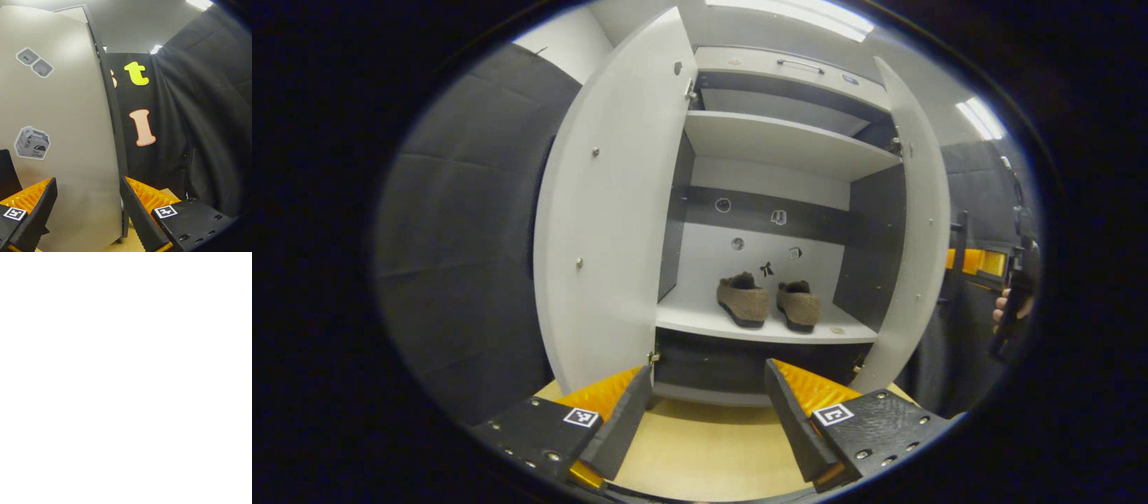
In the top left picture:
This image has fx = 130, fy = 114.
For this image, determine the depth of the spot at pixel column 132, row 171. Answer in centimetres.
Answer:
I'd say 94.0cm.
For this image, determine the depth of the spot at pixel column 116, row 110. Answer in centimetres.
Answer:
I'd say 26.2cm.
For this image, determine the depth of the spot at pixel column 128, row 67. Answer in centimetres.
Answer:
I'd say 109.2cm.
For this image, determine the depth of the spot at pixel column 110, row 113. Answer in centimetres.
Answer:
I'd say 25.8cm.
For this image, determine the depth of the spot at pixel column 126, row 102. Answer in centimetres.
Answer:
I'd say 100.6cm.
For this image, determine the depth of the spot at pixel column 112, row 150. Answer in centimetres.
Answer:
I'd say 25.9cm.
